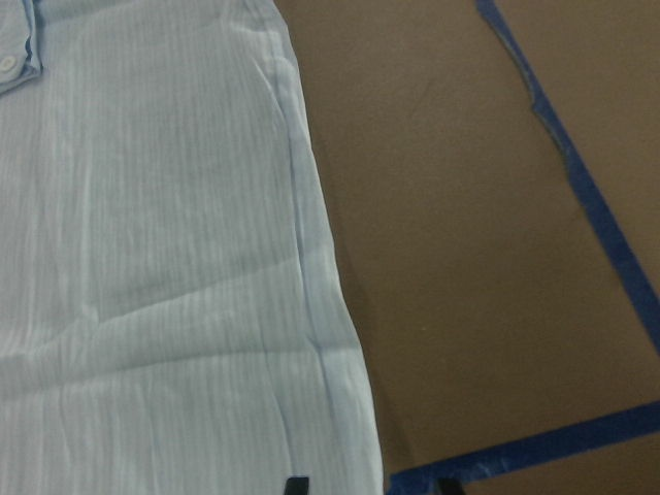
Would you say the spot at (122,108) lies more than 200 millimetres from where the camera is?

yes

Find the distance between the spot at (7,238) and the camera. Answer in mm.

Close to 269 millimetres.

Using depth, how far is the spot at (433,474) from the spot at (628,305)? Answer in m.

Somewhere around 0.101 metres.

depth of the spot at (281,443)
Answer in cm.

Somewhere near 19.7 centimetres.

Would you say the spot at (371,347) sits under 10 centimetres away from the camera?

no

